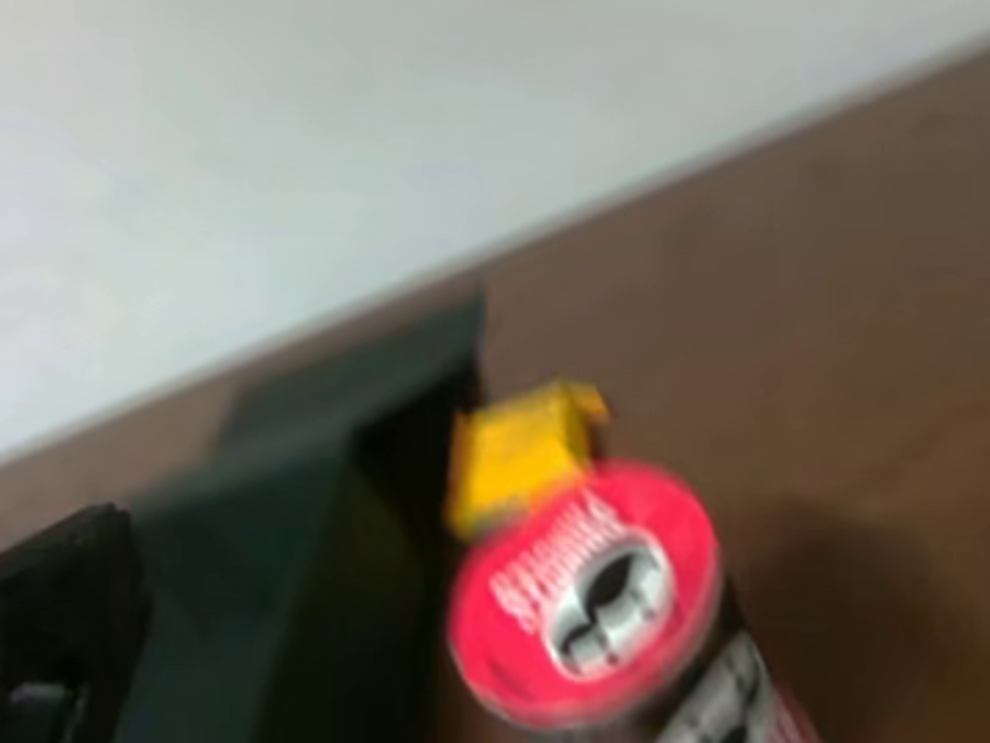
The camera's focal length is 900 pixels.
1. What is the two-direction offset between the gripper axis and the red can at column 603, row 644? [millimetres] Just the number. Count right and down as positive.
8, 95
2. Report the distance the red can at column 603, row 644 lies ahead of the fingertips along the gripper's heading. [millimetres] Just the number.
74
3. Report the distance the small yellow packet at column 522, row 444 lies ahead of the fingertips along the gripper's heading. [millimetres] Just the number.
260
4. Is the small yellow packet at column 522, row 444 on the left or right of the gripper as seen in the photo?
left
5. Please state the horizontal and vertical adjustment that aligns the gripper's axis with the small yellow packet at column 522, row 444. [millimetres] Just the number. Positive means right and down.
-21, 180
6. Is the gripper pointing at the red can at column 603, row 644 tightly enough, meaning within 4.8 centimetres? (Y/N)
N
